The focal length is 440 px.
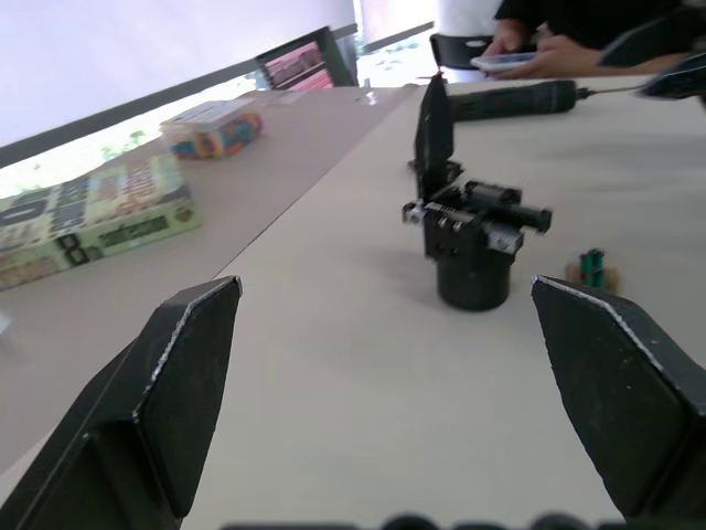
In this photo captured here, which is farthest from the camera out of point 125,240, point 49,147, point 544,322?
point 49,147

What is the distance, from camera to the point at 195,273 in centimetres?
37.9

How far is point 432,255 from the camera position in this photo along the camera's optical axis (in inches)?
10.53

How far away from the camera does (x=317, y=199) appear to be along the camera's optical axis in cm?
46.2

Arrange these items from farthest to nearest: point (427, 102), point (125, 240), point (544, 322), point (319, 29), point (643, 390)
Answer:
point (319, 29)
point (125, 240)
point (427, 102)
point (544, 322)
point (643, 390)

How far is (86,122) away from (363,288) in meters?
0.709

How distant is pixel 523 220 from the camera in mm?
253

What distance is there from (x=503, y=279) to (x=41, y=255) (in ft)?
1.271

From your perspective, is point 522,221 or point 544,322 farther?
point 522,221

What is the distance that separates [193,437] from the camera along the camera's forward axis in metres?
0.073

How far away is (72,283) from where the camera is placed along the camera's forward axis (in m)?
0.399

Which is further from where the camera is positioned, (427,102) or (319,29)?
(319,29)

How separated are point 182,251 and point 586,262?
340 millimetres

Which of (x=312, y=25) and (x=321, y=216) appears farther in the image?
(x=312, y=25)

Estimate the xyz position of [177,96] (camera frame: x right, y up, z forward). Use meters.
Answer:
(-0.358, 0.334, 0.907)

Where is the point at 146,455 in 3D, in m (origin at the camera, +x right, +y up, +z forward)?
(-0.028, -0.027, 0.060)

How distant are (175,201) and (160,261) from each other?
0.062 metres

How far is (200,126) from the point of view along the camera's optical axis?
0.578 meters

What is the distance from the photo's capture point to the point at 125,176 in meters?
0.498

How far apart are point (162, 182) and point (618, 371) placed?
47.7 centimetres

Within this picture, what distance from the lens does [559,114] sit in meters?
0.562

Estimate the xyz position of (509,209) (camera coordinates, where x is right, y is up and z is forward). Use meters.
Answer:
(0.094, 0.029, 0.259)

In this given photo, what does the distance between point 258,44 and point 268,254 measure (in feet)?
2.966
